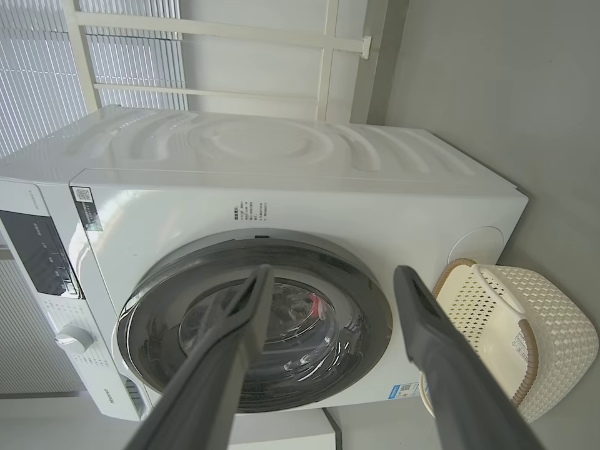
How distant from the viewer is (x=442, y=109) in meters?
0.769

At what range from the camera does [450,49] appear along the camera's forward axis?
2.368ft

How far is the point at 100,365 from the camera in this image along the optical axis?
57.9 cm

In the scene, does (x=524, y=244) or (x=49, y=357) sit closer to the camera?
(x=524, y=244)

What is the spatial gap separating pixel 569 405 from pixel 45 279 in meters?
0.817

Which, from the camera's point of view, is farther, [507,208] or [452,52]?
[452,52]

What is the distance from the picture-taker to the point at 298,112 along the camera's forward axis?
1.048 meters

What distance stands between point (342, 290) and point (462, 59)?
2.019 ft

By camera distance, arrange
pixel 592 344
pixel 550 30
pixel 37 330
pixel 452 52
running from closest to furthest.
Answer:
pixel 592 344, pixel 550 30, pixel 452 52, pixel 37 330

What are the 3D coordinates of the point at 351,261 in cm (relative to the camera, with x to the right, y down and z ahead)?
(7.5, 5.4, 44.7)

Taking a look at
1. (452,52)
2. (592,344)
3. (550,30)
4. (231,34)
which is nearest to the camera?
(592,344)

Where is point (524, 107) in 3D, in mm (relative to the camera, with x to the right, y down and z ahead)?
(393, -208, 499)

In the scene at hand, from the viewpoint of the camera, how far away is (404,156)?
22.71 inches

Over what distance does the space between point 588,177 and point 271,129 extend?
0.554 metres

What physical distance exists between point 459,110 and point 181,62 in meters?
0.803

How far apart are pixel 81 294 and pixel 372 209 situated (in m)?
0.474

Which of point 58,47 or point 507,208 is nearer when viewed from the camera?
point 507,208

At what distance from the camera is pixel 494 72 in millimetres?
572

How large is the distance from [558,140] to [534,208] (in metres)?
0.112

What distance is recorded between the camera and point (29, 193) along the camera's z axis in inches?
15.99

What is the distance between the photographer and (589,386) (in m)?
0.385

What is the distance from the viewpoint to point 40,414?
4.736 feet

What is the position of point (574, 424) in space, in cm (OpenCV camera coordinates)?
(40.9, 29.9, 41.0)
